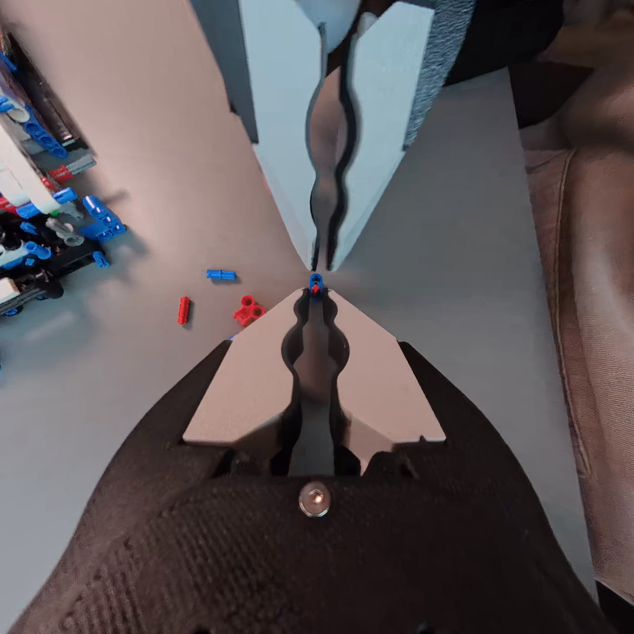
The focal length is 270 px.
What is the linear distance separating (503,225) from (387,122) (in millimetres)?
127

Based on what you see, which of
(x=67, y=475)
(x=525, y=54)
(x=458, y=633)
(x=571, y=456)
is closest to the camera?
(x=458, y=633)

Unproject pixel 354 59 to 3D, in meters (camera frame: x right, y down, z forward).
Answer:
(0.013, -0.090, 0.093)

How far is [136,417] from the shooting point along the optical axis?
0.135 meters

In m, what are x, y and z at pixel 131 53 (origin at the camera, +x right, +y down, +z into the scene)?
(-0.131, -0.186, 0.187)

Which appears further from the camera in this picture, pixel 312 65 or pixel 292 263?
pixel 292 263

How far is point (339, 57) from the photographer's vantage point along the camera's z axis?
0.406 feet

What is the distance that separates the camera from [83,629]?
36mm

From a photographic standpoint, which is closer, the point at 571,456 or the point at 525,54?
the point at 571,456

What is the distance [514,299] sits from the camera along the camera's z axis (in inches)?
6.73

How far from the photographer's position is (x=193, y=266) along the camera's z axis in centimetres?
15.6

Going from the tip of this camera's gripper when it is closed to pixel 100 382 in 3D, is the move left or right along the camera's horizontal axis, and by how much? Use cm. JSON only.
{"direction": "left", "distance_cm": 11.2}

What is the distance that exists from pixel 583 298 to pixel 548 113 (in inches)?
9.63

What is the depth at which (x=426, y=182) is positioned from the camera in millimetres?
185

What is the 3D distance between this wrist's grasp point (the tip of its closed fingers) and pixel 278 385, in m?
0.083

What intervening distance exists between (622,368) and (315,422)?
157mm

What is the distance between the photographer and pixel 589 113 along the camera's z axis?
0.611 ft

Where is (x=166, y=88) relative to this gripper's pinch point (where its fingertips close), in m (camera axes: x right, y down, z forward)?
(-0.103, -0.143, 0.031)

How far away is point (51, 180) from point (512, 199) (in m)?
0.282

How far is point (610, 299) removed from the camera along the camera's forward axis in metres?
0.142

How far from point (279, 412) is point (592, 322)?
0.589 ft

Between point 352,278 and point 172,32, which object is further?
point 172,32

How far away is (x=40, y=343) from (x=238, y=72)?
0.159m

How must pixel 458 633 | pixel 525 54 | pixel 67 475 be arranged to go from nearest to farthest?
pixel 458 633
pixel 67 475
pixel 525 54

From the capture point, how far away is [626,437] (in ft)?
0.418

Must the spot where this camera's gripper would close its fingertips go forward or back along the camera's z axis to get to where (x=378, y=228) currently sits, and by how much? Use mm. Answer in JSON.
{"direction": "forward", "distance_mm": 21}

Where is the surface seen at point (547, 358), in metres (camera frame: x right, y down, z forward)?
(0.142, 0.025, 0.163)
